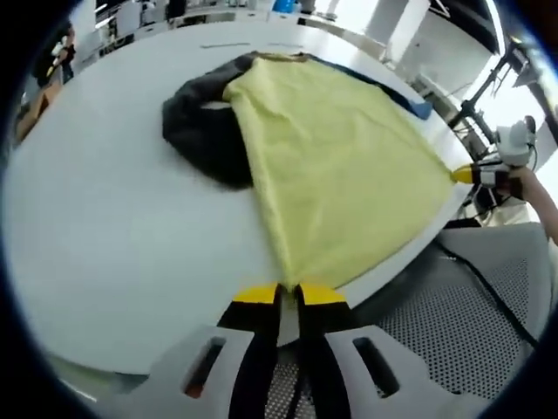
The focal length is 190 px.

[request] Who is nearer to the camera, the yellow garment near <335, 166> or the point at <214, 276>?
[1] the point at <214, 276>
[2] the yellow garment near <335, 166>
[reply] 1
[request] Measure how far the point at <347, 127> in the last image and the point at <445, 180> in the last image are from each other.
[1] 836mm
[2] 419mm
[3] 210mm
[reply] 3
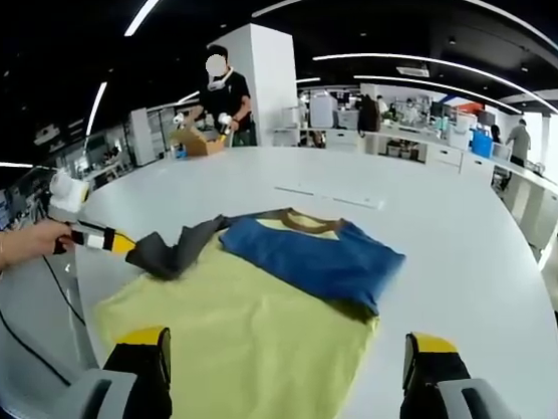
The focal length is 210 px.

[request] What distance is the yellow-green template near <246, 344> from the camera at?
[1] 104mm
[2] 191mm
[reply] 2
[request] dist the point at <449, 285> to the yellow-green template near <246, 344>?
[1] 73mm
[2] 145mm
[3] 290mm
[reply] 3
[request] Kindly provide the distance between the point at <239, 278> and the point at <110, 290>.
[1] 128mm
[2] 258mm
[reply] 2
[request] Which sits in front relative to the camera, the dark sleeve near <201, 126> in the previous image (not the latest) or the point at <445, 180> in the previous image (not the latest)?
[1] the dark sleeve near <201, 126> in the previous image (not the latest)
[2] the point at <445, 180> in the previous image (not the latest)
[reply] 1
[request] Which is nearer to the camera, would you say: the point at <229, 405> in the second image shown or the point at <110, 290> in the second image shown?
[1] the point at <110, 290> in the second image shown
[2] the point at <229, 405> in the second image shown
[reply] 2
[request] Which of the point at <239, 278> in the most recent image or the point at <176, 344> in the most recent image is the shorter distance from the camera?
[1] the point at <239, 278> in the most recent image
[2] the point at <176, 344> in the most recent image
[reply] 2
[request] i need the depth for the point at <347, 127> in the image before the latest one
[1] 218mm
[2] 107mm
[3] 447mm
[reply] 1
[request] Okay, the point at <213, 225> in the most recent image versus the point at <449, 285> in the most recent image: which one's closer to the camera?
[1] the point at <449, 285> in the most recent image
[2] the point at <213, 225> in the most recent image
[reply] 1
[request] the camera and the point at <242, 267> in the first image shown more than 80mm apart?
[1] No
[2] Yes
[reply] 2
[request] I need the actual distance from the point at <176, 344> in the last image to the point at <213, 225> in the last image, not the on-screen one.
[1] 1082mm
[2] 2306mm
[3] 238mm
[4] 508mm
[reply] 3
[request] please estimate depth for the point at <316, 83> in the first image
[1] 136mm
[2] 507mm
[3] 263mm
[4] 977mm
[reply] 3
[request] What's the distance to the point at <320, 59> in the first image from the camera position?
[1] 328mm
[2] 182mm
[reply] 1
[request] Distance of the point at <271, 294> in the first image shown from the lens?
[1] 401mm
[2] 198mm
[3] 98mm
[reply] 3
